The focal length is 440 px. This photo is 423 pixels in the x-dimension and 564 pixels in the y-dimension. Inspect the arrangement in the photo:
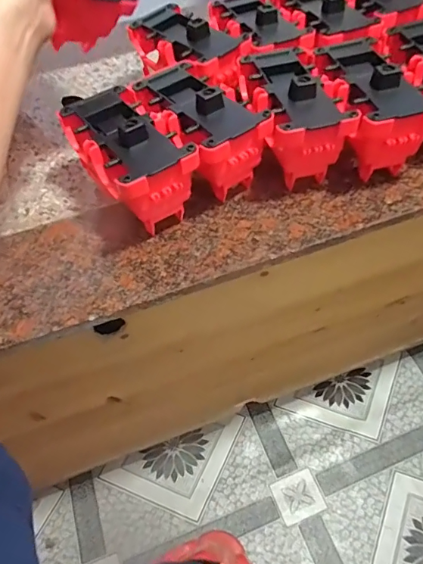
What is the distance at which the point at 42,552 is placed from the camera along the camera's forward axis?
2.763ft

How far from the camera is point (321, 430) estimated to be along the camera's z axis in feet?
3.102

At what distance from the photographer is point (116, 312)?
1.305ft

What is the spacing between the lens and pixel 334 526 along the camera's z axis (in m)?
0.840

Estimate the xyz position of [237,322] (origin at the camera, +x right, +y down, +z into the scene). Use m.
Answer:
(0.037, 0.058, 0.629)

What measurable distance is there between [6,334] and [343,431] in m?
0.775

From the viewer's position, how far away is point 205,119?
16.48 inches

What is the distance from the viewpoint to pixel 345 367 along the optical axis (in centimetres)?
90.0

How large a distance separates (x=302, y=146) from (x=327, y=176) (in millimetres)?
80

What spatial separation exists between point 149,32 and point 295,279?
0.364 m

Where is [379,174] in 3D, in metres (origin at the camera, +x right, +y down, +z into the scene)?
(0.184, -0.118, 0.476)

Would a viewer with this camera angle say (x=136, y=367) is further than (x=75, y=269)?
Yes

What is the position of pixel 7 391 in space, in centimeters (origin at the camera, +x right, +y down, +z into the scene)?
(-25.6, 13.7, 55.4)

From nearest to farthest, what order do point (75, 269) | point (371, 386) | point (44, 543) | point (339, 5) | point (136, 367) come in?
point (75, 269)
point (339, 5)
point (136, 367)
point (44, 543)
point (371, 386)

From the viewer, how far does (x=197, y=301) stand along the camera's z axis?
56.3 cm

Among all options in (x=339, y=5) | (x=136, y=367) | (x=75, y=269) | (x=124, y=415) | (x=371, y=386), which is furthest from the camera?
(x=371, y=386)

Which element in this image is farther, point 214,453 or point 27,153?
point 214,453

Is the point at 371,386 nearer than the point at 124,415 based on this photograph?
No

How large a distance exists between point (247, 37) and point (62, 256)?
324mm

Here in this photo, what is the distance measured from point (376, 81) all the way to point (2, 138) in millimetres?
338

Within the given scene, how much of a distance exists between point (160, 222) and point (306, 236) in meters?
0.148

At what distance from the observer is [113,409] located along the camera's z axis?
2.314 ft

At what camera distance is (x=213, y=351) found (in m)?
0.676
